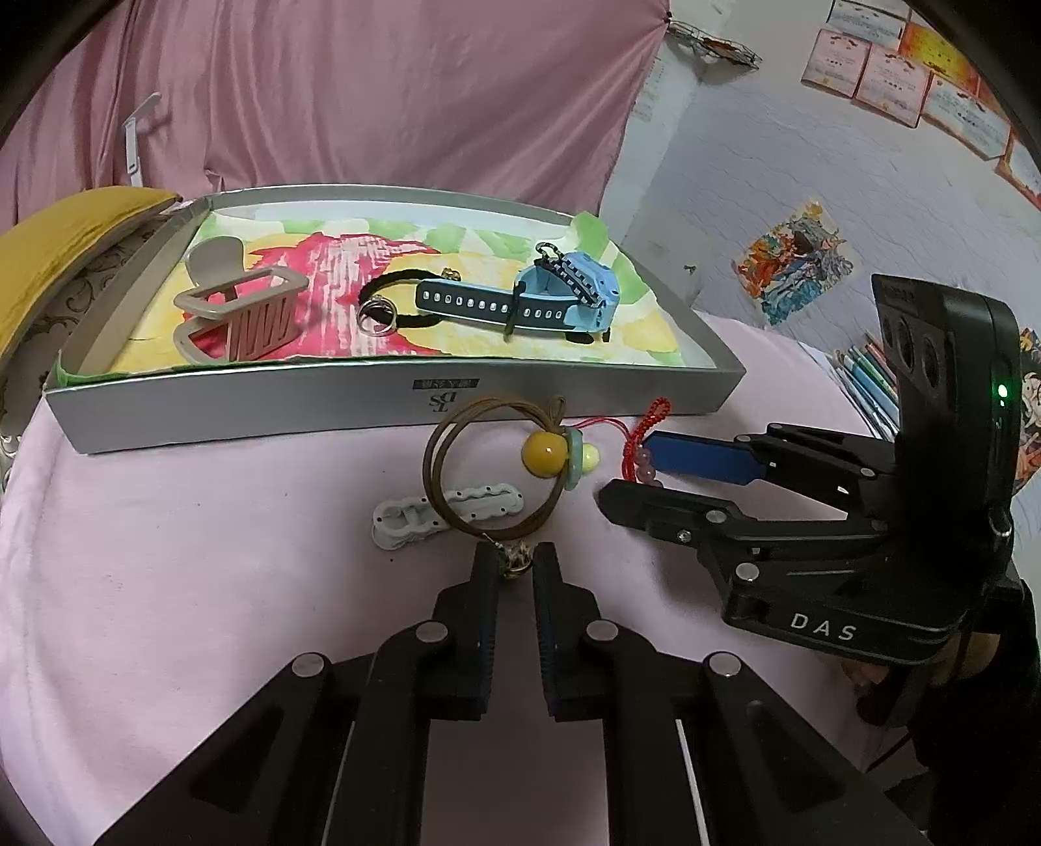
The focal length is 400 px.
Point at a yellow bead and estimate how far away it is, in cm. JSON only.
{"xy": [544, 453], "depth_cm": 15.0}
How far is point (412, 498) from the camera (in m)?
0.125
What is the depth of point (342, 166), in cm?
86.4
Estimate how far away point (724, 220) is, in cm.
97.0
